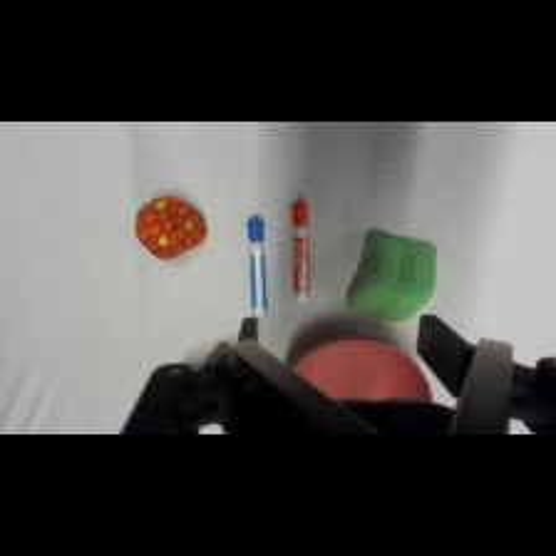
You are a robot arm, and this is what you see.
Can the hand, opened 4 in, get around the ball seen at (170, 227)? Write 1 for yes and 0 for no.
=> 1
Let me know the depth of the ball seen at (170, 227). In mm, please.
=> 319 mm
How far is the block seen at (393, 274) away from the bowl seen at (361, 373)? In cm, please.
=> 15.0 cm
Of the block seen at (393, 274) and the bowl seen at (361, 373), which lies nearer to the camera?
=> The block
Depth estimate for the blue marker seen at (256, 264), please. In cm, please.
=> 36.2 cm
